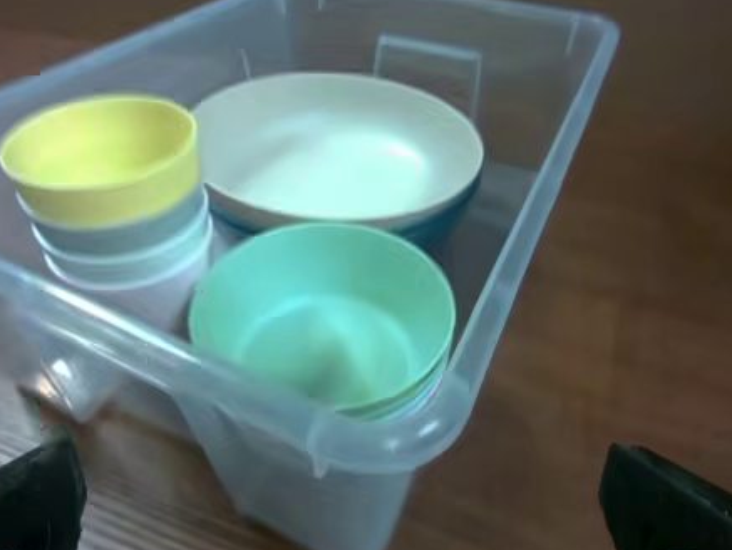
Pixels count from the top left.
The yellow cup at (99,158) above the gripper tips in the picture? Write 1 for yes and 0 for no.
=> 1
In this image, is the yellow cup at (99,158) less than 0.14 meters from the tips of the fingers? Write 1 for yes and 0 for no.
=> 0
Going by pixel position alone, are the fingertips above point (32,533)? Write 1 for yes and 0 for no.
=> 1
